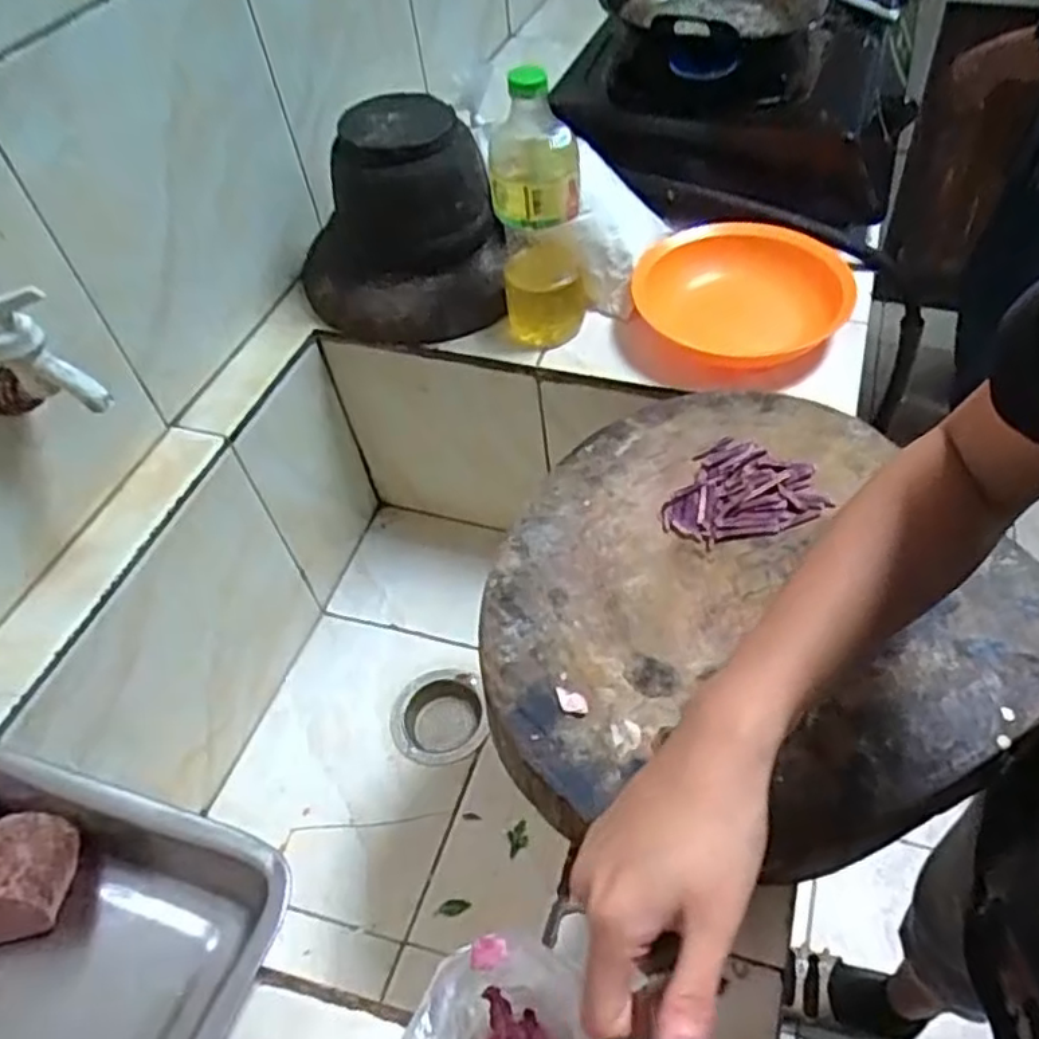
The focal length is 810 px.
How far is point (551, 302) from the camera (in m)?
0.752
